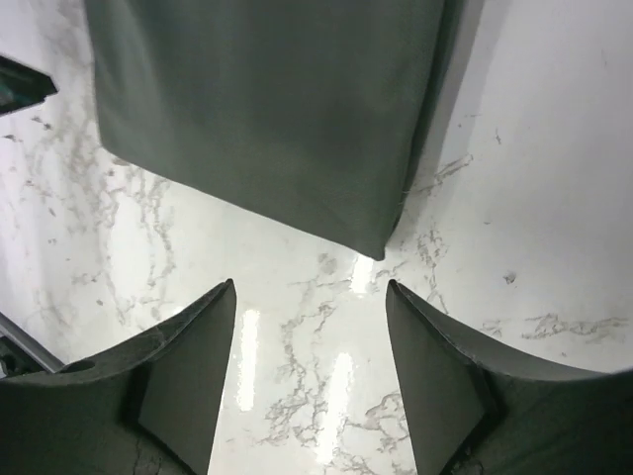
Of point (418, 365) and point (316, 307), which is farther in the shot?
point (316, 307)

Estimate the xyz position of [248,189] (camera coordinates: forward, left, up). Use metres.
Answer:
(0.225, 0.038, 0.028)

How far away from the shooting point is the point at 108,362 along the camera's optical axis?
76 millimetres

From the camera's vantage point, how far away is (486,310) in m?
0.186

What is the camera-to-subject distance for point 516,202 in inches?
6.55

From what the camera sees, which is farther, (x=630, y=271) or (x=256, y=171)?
(x=256, y=171)

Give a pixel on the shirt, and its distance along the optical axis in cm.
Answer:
(267, 109), 20.2 cm

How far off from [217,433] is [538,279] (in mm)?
301

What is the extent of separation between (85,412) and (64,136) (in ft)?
1.187

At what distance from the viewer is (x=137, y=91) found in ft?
0.779

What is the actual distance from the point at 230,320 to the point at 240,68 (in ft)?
0.438

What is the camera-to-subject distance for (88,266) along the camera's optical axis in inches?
15.09

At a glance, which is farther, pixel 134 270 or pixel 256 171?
pixel 134 270

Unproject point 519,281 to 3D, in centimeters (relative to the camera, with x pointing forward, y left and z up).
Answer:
(17.5, -9.3, -2.0)

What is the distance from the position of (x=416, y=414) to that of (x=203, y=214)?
0.206 m

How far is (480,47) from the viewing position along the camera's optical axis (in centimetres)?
15.8

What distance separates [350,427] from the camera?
0.256m

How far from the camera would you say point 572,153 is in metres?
0.151
